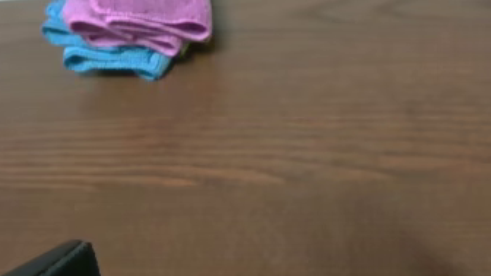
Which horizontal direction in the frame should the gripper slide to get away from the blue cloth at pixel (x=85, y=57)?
right
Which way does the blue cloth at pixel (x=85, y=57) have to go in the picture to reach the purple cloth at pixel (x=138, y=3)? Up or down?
up
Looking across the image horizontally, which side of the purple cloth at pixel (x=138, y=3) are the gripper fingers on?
right
